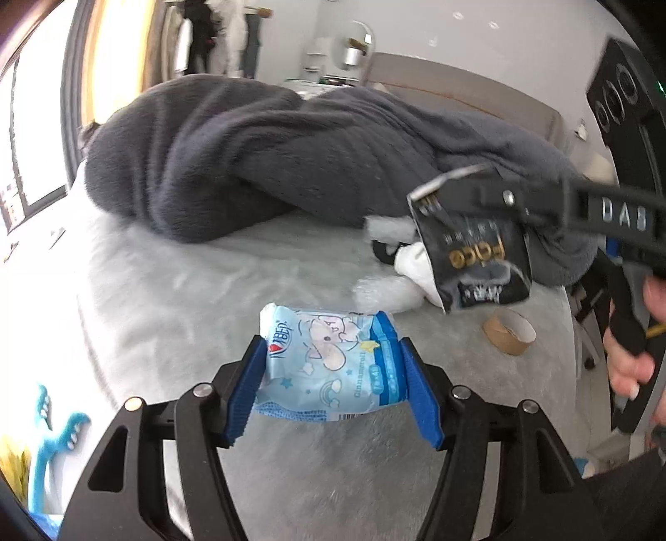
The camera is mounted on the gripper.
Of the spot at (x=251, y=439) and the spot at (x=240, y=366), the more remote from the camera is the spot at (x=251, y=439).
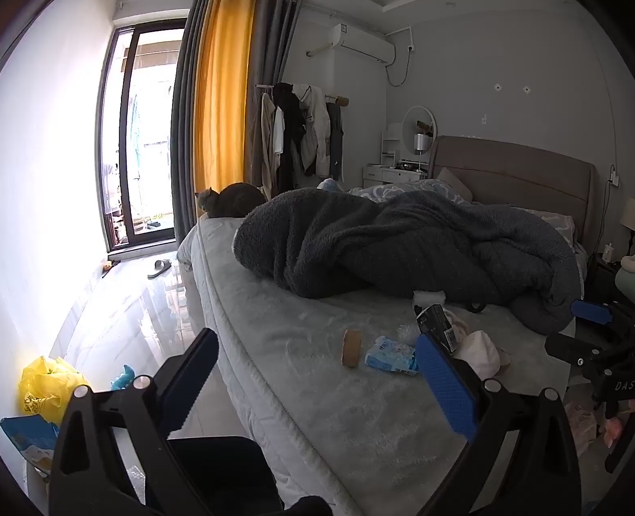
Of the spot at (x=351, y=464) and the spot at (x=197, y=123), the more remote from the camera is the spot at (x=197, y=123).
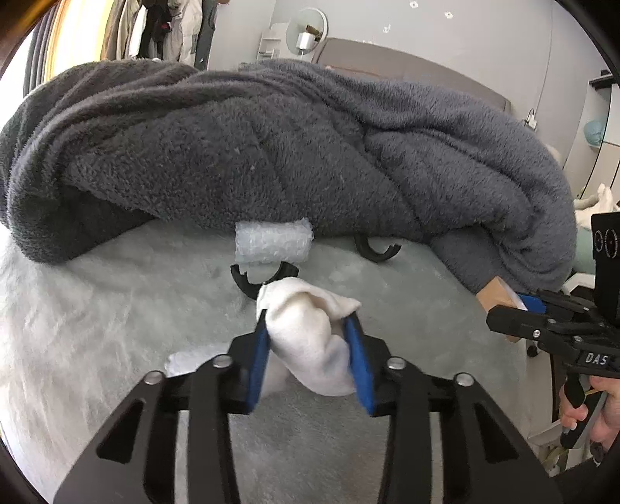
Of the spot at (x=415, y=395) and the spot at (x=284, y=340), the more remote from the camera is the spot at (x=284, y=340).
